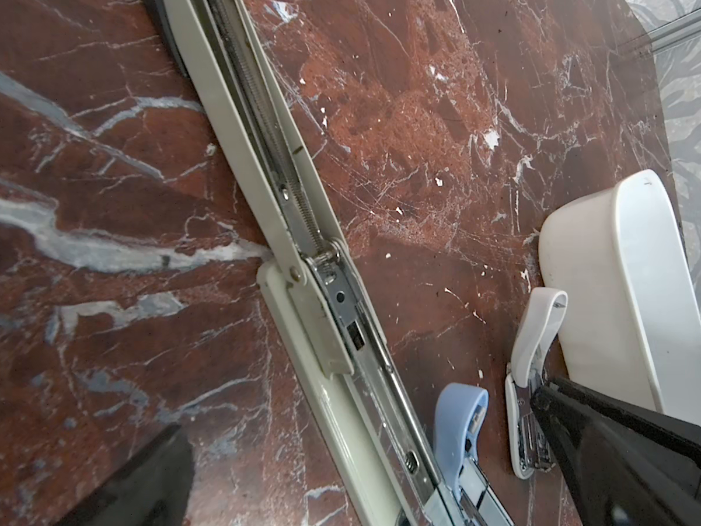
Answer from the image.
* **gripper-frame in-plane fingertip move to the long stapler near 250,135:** left 1.8 inches / up 2.0 inches
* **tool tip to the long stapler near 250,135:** 4.1 inches
